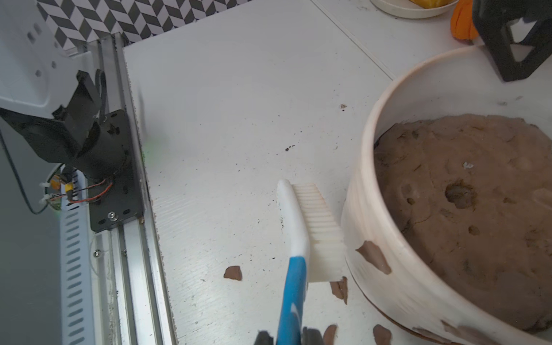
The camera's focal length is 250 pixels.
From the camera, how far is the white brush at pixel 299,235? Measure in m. 0.116 meters
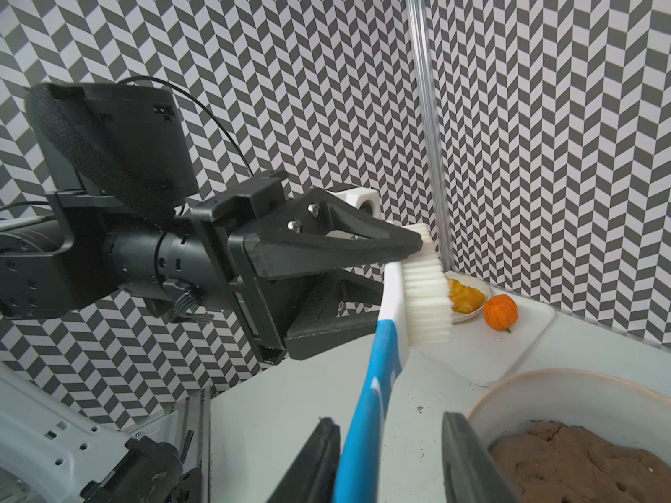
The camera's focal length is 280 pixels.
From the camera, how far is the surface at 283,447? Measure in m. 0.450 meters
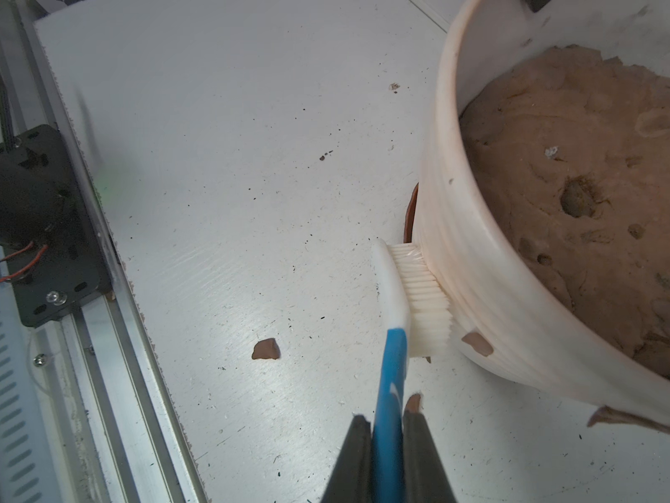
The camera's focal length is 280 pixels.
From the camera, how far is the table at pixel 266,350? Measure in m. 0.242 meters
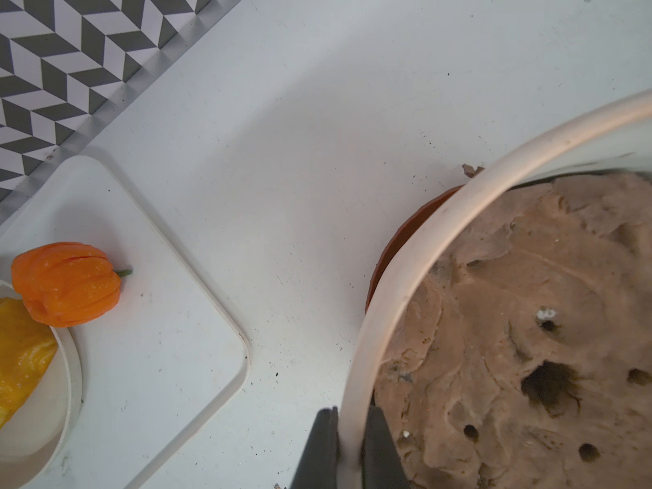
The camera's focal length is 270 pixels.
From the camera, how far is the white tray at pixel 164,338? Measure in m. 0.242 meters
